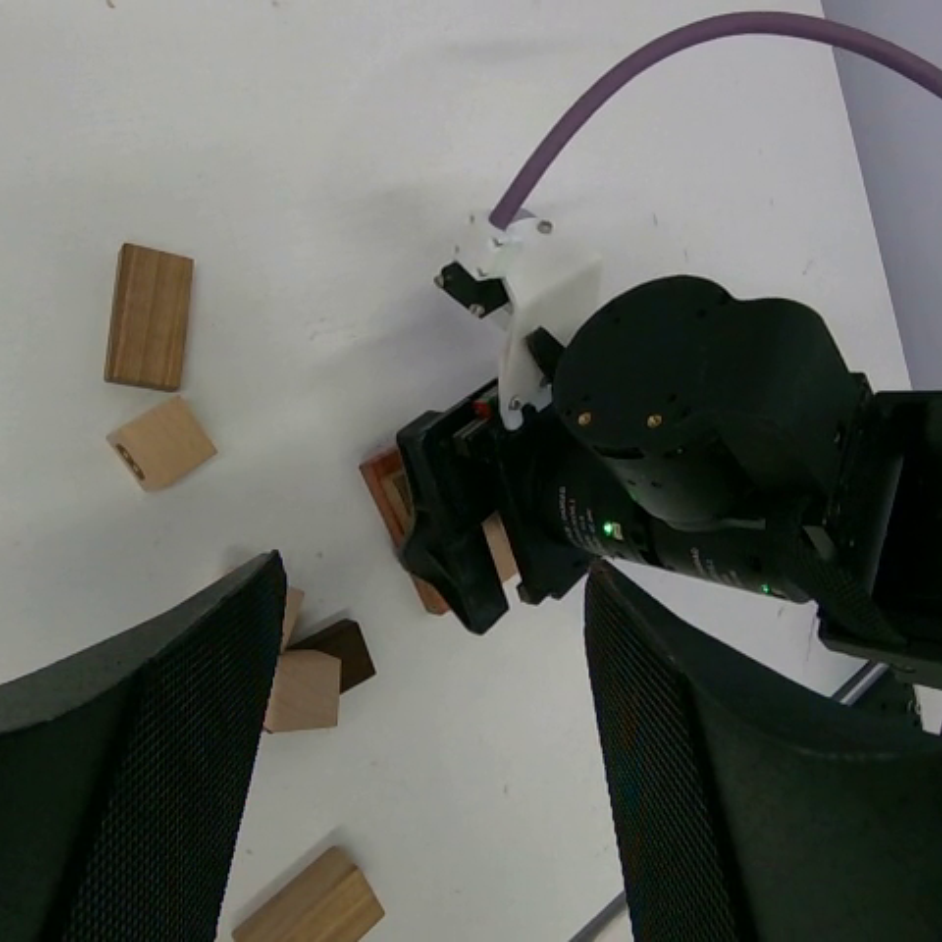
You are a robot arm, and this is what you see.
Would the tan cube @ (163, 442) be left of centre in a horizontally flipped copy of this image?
no
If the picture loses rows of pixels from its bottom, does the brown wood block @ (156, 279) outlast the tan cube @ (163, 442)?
yes
